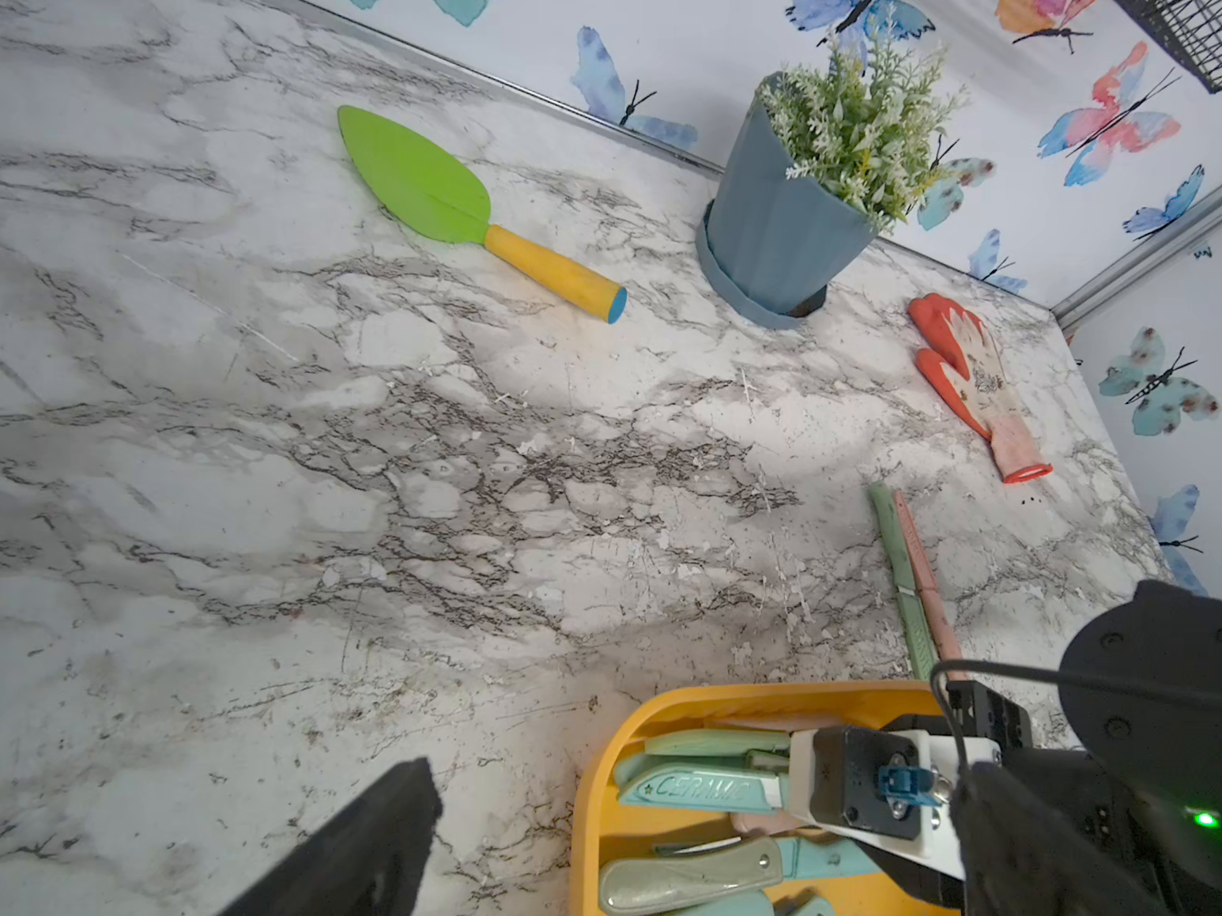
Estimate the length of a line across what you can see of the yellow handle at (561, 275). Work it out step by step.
True size: about 10.8 cm
Edge pixels: (486, 235), (622, 308)
Apparent size = sqrt((622 - 486)^2 + (308 - 235)^2) = 154 px
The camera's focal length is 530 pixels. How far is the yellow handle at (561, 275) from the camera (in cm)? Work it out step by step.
Distance = focal length * true size / apparent size = 530 * 10.8 / 154 = 37.2 cm
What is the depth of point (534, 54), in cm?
47.0
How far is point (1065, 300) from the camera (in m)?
0.852
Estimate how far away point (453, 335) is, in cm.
33.5
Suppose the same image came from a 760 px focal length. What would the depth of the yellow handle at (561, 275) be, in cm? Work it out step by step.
Distance = focal length * true size / apparent size = 760 * 10.8 / 154 = 53.3 cm
